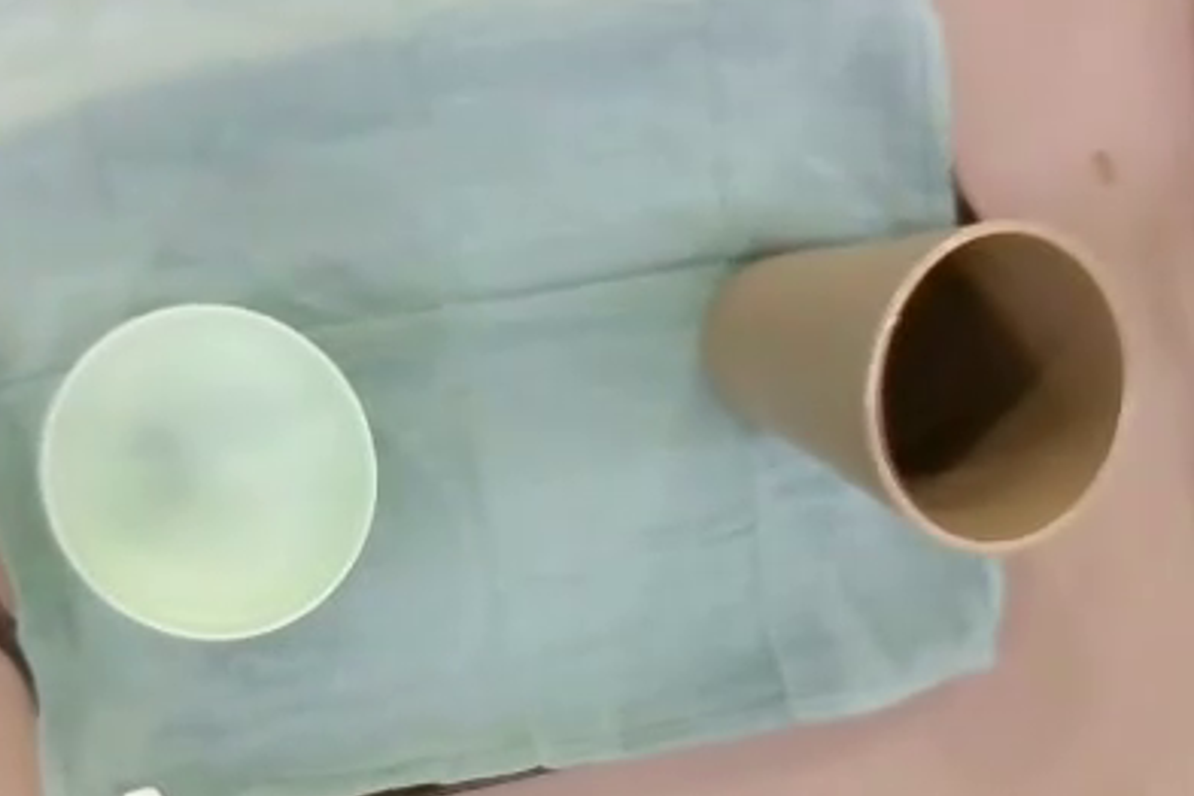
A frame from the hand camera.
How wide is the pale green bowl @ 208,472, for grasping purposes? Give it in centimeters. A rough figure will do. 12cm
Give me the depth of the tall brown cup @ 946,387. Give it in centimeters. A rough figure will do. 36cm
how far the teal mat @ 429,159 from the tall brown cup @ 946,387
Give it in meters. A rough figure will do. 0.20m
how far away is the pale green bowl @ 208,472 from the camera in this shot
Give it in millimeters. 406mm
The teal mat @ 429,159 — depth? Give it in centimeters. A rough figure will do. 39cm
